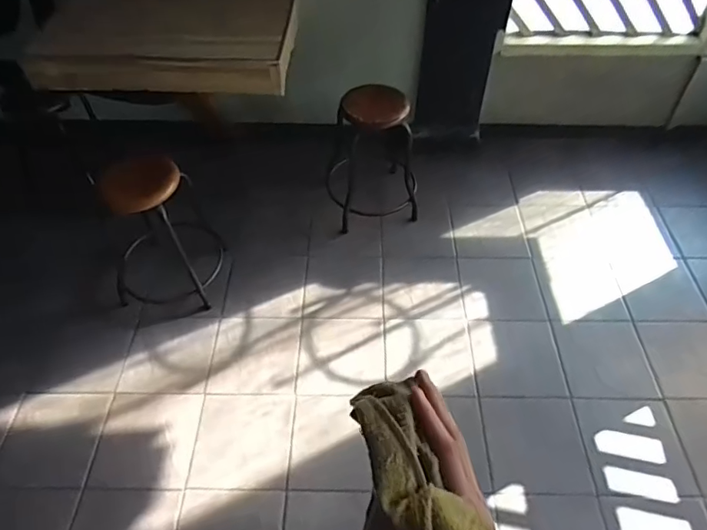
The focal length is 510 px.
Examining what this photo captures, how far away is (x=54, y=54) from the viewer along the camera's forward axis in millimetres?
1537

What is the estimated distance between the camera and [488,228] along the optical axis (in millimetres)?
2018

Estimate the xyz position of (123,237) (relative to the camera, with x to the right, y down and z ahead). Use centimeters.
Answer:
(-79.2, -9.4, 174.5)

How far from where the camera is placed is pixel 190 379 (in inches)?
63.99

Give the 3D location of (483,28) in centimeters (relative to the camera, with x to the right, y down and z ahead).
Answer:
(48.5, -88.3, 188.9)

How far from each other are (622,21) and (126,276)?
206.1cm

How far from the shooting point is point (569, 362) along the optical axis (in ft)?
5.400

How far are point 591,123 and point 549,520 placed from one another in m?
1.661

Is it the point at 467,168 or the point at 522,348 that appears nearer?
the point at 522,348

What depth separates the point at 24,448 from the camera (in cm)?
145.7

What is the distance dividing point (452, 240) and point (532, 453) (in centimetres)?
84.0

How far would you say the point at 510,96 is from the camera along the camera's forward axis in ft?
6.966

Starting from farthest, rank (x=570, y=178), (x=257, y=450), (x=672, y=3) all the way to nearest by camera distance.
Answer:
(x=570, y=178)
(x=672, y=3)
(x=257, y=450)

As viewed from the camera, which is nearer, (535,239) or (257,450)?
(257,450)

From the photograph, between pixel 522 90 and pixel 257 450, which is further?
pixel 522 90

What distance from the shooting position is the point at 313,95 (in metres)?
2.070

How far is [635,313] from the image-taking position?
5.670ft

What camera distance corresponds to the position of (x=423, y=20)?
190.2cm

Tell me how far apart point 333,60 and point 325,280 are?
87.1 centimetres

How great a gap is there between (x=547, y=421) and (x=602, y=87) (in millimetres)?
1430

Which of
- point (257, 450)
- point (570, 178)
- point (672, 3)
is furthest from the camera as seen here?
point (570, 178)

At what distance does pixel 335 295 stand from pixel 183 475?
75.2 cm

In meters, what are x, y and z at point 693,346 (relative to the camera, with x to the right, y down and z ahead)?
(1.113, 0.265, 1.660)
